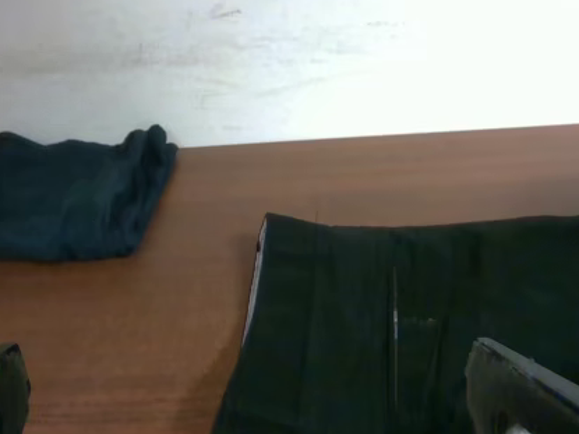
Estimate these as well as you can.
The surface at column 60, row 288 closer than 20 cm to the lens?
no
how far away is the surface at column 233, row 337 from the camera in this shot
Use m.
The depth is 0.334 m.
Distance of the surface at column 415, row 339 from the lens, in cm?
31.9 cm.
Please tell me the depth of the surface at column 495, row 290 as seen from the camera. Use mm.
Roughly 355 mm from the viewpoint.
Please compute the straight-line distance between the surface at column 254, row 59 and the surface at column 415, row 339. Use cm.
About 39.8 cm apart.
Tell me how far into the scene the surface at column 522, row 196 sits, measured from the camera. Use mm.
That's 486 mm.
